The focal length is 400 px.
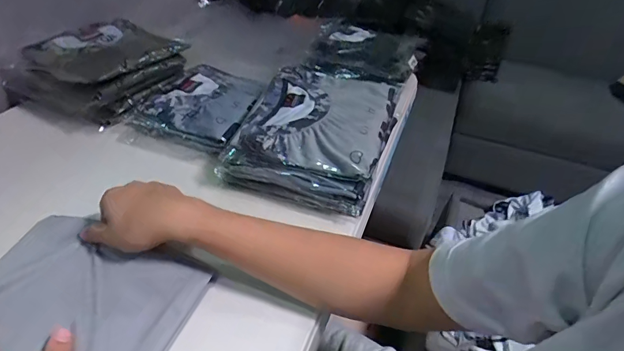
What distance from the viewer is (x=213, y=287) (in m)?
0.422

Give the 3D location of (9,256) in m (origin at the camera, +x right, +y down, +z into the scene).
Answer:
(-0.335, 0.090, 0.439)

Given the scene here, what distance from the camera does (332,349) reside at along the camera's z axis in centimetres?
57.2

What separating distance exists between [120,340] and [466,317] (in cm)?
30.7

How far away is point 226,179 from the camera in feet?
1.774

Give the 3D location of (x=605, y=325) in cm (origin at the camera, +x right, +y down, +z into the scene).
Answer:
(15.8, 8.1, 21.4)

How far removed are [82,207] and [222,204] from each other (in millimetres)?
201

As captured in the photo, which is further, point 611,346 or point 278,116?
point 278,116

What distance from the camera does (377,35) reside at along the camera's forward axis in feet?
2.518

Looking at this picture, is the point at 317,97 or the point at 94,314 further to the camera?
the point at 317,97

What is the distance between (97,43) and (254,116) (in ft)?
1.035

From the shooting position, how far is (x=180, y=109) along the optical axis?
0.627m

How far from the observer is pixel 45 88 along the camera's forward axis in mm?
602

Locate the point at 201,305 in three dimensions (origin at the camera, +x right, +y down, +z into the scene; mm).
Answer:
(-113, 133, 405)

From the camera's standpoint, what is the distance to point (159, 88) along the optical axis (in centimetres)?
68.3

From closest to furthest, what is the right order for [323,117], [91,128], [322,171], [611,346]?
[611,346] < [322,171] < [323,117] < [91,128]

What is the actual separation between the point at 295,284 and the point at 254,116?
0.266 metres

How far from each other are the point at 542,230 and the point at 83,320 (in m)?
0.402

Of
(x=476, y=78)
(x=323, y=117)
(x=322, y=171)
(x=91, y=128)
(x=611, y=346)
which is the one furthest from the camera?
(x=476, y=78)

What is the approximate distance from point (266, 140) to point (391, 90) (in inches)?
9.53

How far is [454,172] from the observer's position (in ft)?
5.235

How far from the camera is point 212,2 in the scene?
100.5 cm
